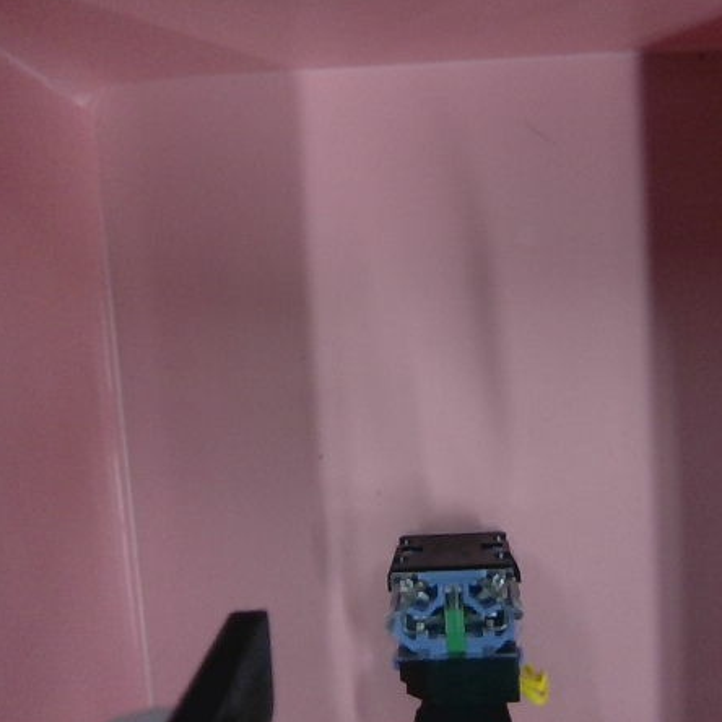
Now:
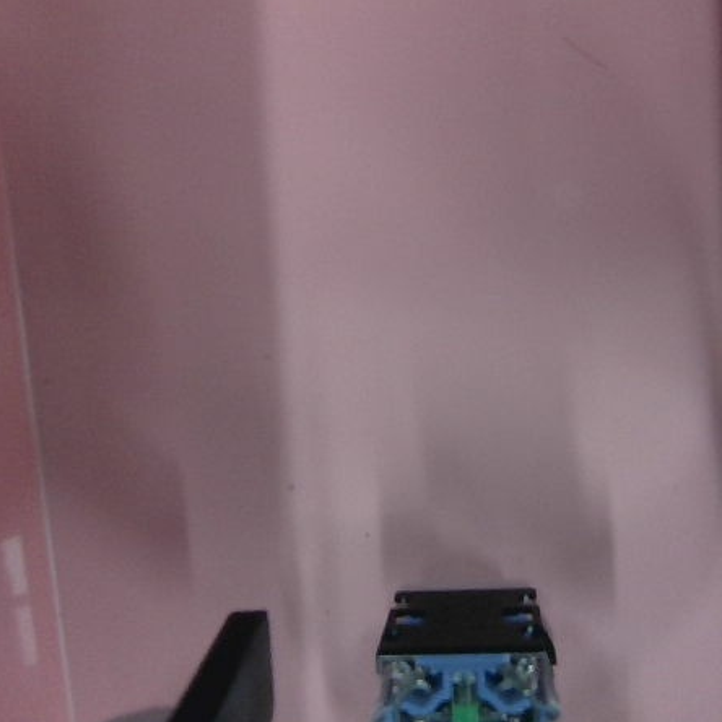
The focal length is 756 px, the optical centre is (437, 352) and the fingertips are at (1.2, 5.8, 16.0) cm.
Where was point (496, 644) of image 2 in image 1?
[476, 563]
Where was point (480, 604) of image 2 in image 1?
[464, 540]
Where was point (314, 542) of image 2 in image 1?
[338, 498]
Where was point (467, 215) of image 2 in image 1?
[452, 252]
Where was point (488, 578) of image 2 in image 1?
[470, 525]
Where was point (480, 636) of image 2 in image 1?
[464, 559]
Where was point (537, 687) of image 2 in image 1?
[506, 595]
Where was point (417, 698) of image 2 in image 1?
[418, 605]
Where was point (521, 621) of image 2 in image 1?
[494, 551]
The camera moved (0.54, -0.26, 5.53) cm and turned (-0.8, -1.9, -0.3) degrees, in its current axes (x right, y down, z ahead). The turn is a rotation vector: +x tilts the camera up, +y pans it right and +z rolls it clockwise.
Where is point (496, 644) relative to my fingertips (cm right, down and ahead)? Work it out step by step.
In image 1: (476, 563)
Lens distortion: small
With the camera's turn undone = (476, 563) rotated by (0.8, 1.9, 0.3) degrees = (500, 552)
Shift in y = 552 - 644 = -92 px
Pixels from centre = 552 - 352 = 200 px
Depth = (focal length * move down - pixels from centre * move ahead) / shift = (756 * (-0.26) - 200 * 5.53) / (-92) = (-196.56 - 1106) / (-92) = -1302.56 / (-92) = 14.2 cm
Right of the camera = (x - centre x) * depth / focal length = (496 - 437) * 14.2 / 756 = 1.1 cm
Down from the camera = (y - centre y) * depth / focal length = (644 - 352) * 14.2 / 756 = 5.5 cm
Offset = (right, down, depth) - fingertips = (1.1, 5.5, 14.2) - (1.2, 5.8, 16.0) = (-0.1, -0.3, -1.8) cm
If I closed now, would that point be between the fingertips? yes
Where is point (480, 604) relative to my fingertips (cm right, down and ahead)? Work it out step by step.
In image 1: (464, 540)
Lens distortion: small
With the camera's turn undone = (464, 540) rotated by (0.8, 1.9, 0.3) degrees = (488, 529)
Shift in y = 529 - 604 = -75 px
Pixels from centre = 529 - 352 = 177 px
Depth = (focal length * move down - pixels from centre * move ahead) / shift = (756 * (-0.26) - 177 * 5.53) / (-75) = (-196.56 - 978.81) / (-75) = -1175.37 / (-75) = 15.7 cm
Right of the camera = (x - centre x) * depth / focal length = (480 - 437) * 15.7 / 756 = 0.9 cm
Down from the camera = (y - centre y) * depth / focal length = (604 - 352) * 15.7 / 756 = 5.2 cm
Offset = (right, down, depth) - fingertips = (0.9, 5.2, 15.7) - (1.2, 5.8, 16.0) = (-0.3, -0.6, -0.3) cm
If I closed now, would that point be between the fingertips? yes
